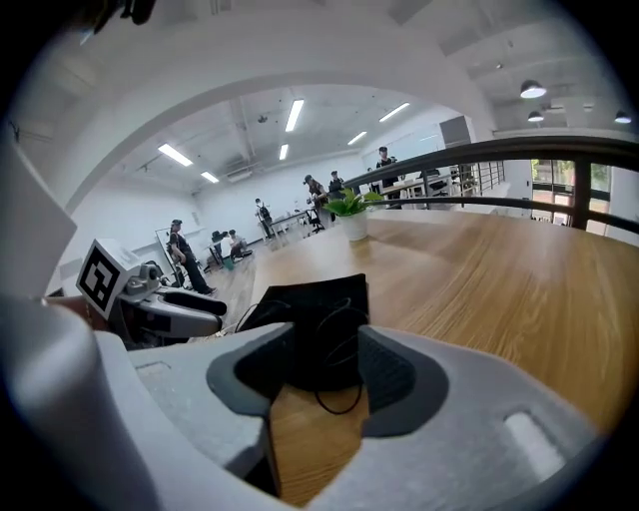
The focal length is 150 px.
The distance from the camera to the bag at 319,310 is 25.0 centimetres.
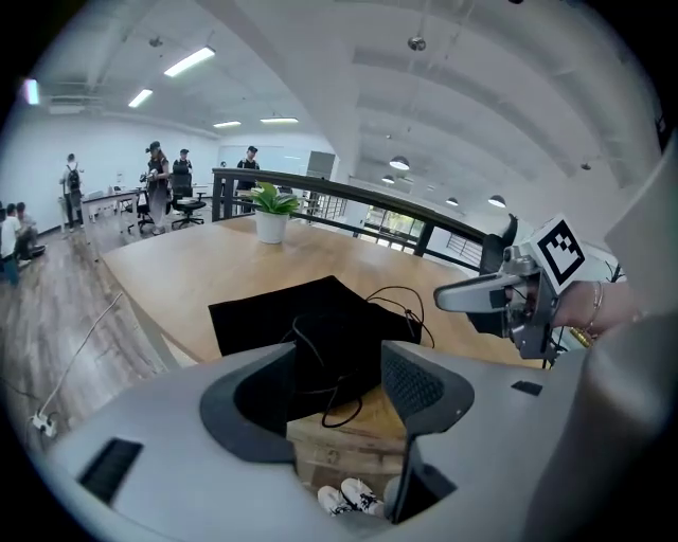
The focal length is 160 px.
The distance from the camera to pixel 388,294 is 37.2 centimetres.
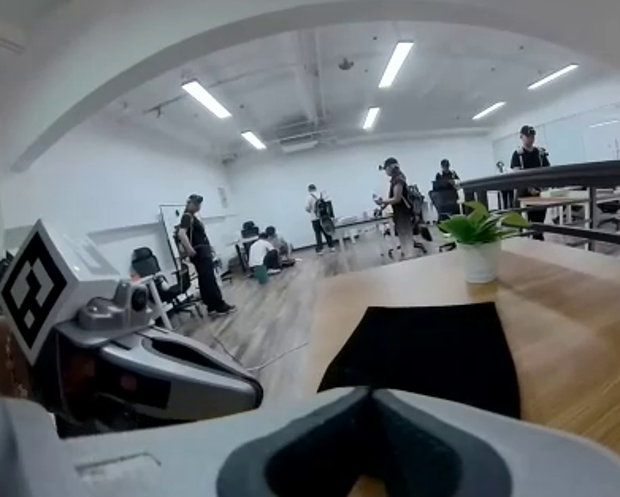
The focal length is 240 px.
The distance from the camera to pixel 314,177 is 588.4 centimetres.
